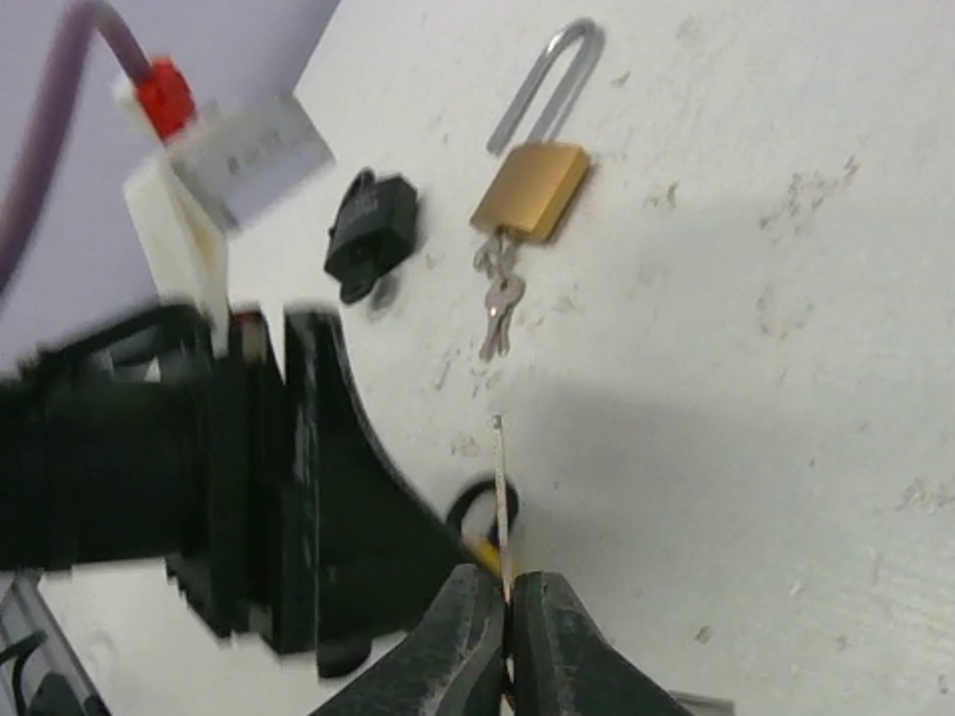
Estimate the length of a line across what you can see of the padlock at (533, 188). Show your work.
True size: about 4.9 cm
Edges: (508, 234), (559, 143)
Size in pixels = sqrt((559 - 508)^2 + (234 - 143)^2) = 104 px
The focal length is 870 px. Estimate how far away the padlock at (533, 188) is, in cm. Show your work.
Depth = focal length * true size / size in pixels = 870 * 4.9 / 104 = 41.0 cm
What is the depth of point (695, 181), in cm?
35.2
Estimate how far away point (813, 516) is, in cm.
25.6
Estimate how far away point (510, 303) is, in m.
0.40
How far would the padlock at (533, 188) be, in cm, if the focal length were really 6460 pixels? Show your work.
Depth = focal length * true size / size in pixels = 6460 * 4.9 / 104 = 304.4 cm
